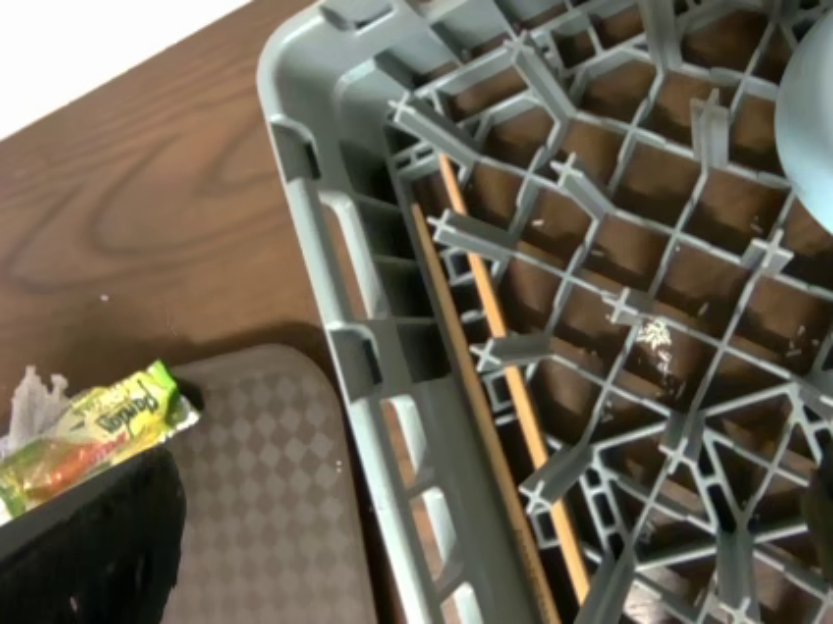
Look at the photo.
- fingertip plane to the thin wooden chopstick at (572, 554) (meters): 0.137
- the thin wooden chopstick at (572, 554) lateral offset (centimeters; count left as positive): -3.9
